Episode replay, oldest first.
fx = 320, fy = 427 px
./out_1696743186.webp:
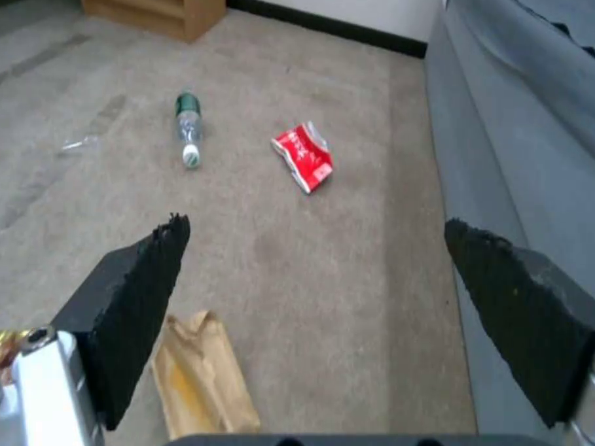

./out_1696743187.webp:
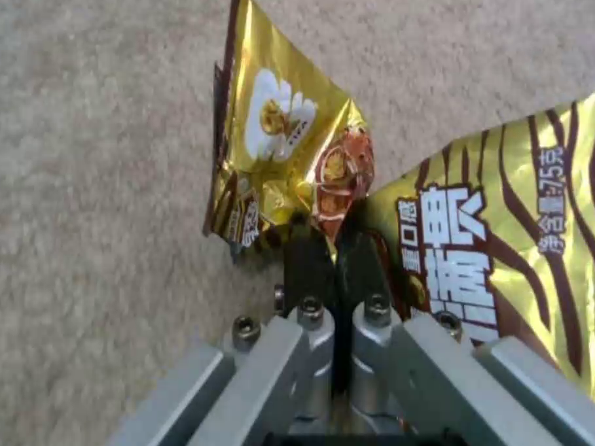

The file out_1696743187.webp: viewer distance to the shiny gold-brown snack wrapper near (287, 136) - 11.5 cm.
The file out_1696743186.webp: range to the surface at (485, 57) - 57.0 cm.
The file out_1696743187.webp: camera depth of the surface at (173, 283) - 12.1 cm.
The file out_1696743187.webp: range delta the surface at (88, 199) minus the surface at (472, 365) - 5.9 cm.
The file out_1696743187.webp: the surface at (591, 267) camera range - 9.0 cm.
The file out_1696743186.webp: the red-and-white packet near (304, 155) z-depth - 69.2 cm.
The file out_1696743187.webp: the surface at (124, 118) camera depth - 14.3 cm.
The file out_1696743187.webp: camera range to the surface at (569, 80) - 20.1 cm.
